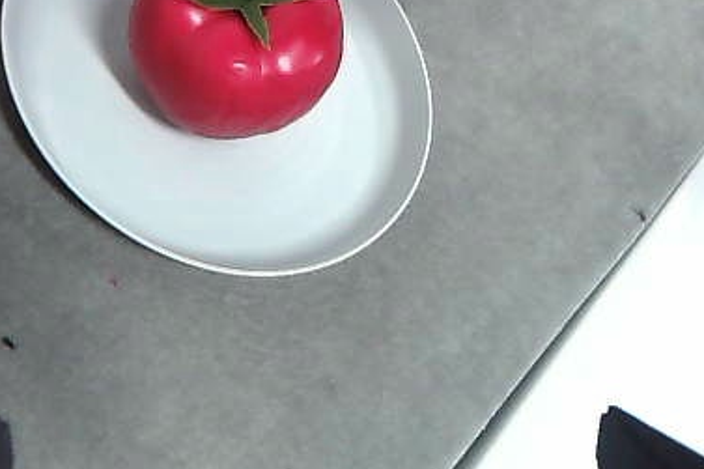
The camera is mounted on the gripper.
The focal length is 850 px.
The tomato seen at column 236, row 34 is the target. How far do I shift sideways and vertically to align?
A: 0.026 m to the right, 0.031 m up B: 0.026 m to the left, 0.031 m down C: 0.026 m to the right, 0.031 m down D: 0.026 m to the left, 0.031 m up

D

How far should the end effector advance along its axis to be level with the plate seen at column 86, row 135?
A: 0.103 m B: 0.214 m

B

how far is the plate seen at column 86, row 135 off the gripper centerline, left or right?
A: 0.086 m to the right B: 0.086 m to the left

B

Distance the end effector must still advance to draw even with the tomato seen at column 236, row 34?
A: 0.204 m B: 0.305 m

A

